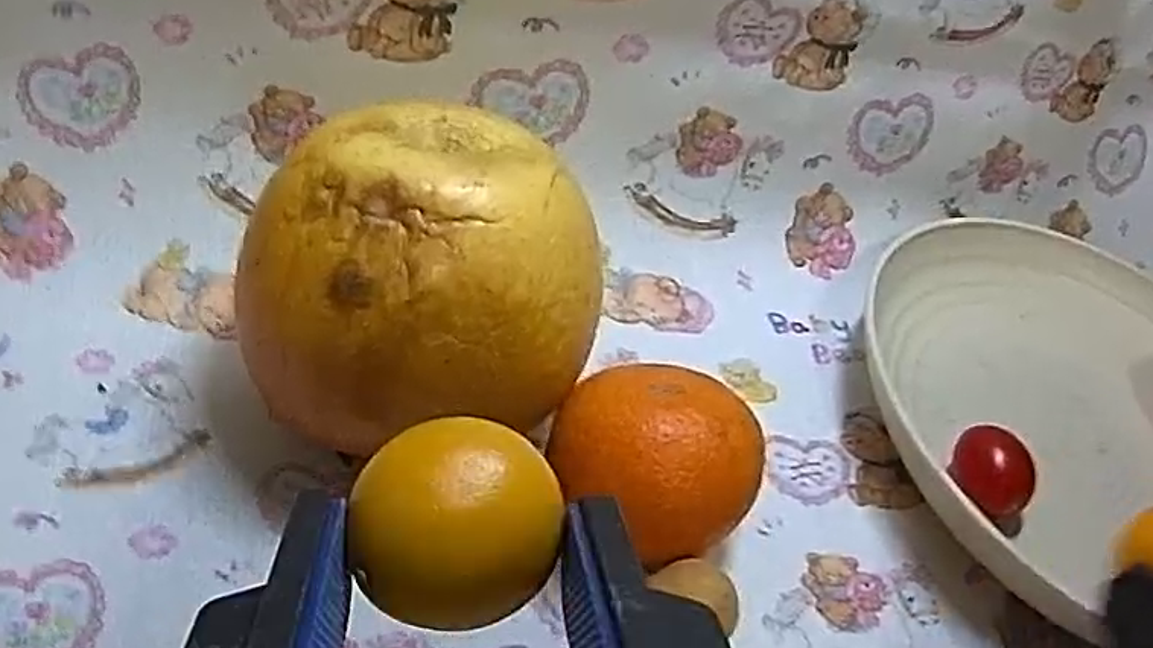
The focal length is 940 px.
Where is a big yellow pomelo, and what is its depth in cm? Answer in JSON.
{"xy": [420, 254], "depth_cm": 18.7}
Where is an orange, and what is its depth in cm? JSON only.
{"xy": [657, 440], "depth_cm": 19.4}
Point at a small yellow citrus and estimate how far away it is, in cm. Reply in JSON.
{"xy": [454, 514], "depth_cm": 11.4}
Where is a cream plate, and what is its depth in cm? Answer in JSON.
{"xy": [1029, 329], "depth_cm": 29.3}
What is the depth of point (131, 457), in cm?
22.2
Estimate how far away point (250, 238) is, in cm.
20.7
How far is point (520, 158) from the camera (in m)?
0.207
